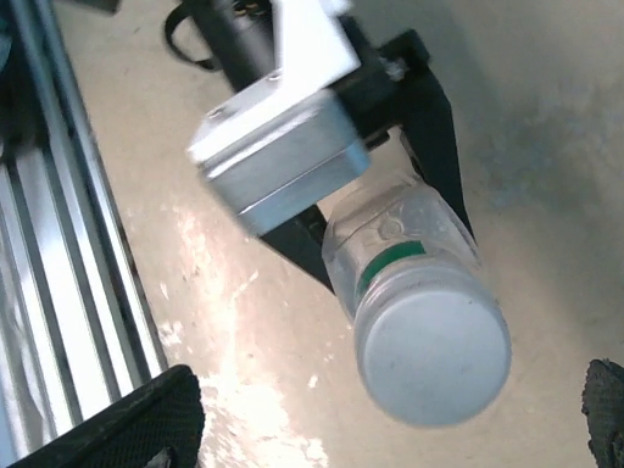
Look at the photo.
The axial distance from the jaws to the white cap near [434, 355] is 2.0 centimeters.
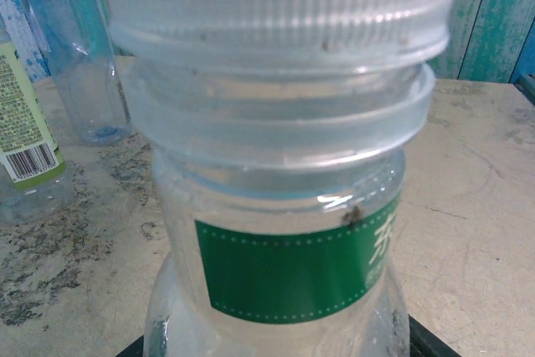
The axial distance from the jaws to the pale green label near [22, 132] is 14.8 centimeters.
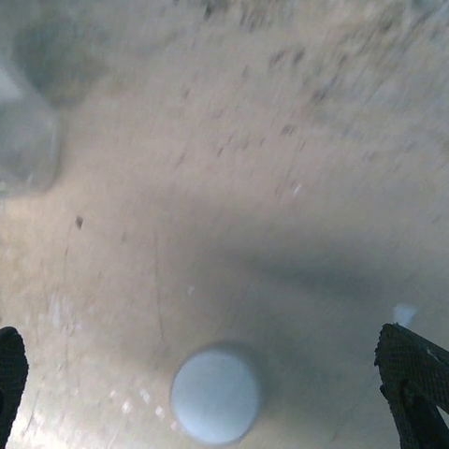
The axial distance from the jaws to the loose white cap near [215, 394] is 3.4 centimeters.
